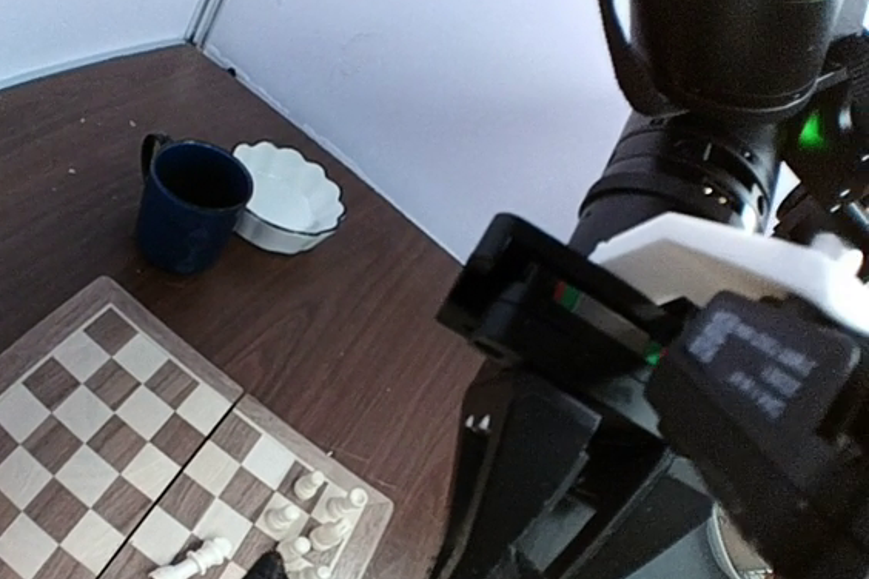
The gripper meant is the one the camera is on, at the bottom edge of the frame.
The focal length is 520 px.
* **the dark blue mug at pixel <196, 185> left or right of hand:** Left
* **forward end effector travel left to the board at pixel <100, 451>:** 15.6 centimetres
* **the board at pixel <100, 451> left-right relation to gripper:** Left
